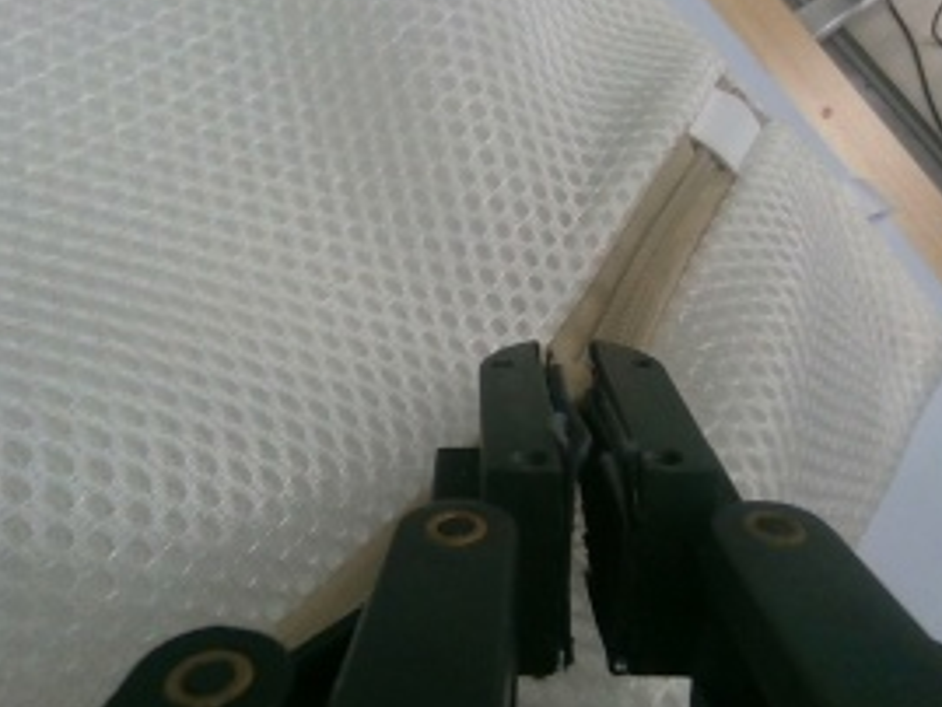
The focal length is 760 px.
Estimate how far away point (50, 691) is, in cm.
8.7
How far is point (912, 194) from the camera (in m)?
0.231
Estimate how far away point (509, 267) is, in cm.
11.3
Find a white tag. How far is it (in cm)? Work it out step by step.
Location: (726, 117)
Edges: (697, 115), (754, 143)
Size in pixels = √((754 - 697)² + (143 - 115)²) = 64 px
Physical size ≈ 1.3 cm
Depth = focal length × physical size / size in pixels = 760 × 1.3 / 64 = 15.4 cm
